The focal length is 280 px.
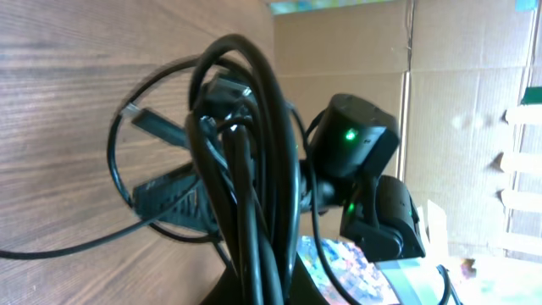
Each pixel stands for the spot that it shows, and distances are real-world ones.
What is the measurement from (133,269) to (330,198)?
1.055ft

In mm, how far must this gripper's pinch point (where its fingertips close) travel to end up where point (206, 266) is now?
564

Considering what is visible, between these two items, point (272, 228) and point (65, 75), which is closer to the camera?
point (272, 228)

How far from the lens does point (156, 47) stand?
43.5 centimetres

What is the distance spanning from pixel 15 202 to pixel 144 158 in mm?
169

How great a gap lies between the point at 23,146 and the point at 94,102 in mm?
92

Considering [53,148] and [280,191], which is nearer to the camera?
[280,191]

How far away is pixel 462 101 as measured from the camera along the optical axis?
0.812 metres

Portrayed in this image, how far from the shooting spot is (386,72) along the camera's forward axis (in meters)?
0.868

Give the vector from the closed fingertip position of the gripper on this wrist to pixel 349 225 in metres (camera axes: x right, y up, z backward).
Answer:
(0.076, -0.037, -0.171)

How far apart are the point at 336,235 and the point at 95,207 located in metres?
0.852

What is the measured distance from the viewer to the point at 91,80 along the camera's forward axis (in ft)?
1.096

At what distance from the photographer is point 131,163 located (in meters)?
0.398

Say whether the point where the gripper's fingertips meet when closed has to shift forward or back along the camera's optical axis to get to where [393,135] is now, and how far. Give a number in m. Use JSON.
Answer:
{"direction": "forward", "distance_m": 0.147}

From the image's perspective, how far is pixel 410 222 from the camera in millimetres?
264

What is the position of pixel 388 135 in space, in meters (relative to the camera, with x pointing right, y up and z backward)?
(0.103, 0.015, -0.242)

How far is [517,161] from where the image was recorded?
796 millimetres

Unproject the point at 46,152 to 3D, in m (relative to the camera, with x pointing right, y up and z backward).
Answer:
(-0.240, 0.000, -0.289)

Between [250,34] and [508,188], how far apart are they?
88.8cm

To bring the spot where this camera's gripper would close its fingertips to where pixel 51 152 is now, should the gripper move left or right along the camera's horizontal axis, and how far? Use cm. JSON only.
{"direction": "left", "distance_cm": 23.7}

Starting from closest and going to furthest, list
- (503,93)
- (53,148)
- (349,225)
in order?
1. (349,225)
2. (53,148)
3. (503,93)

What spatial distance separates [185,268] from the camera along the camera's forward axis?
0.528 meters

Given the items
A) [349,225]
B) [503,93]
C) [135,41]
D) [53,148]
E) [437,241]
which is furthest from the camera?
[437,241]

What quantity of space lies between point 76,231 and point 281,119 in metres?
0.357

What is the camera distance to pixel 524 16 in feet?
2.408

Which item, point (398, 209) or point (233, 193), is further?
point (398, 209)

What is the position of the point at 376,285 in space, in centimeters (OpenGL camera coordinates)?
(38.6, -48.7, -100.8)
